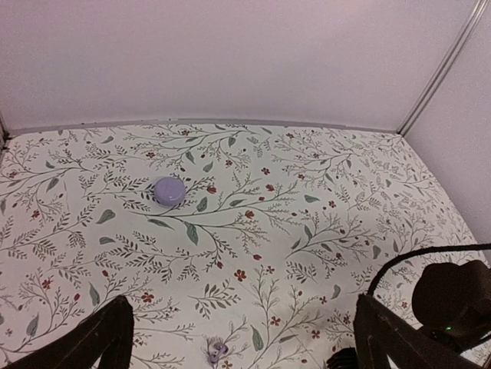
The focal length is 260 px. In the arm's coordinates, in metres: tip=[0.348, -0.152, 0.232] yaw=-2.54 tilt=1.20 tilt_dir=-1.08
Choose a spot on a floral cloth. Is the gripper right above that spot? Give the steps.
Floral cloth: at (246, 276)
Going straight down, the gripper lands at: (190, 352)
Gap right in the image ≈ 0.068 m
Gap up in the image ≈ 0.110 m
Image right, in the arm's axes = (cos(yaw), sin(yaw)) = (cos(-2.54), sin(-2.54)) = (-0.824, -0.566)
Image up, in the arm's axes = (-sin(yaw), cos(yaw)) = (0.566, -0.824)
Move = gap right · image right + gap up · image up = 0.068 · (-0.824, -0.566) + 0.110 · (0.566, -0.824) = (0.006, -0.129) m
Goal = tip + move = (0.348, -0.152) + (0.006, -0.129) = (0.354, -0.281) m
Distance to move = √(0.006² + (-0.129)²) = 0.129 m
Lined up (within 0.02 m)? 0.129 ≥ 0.02, so no
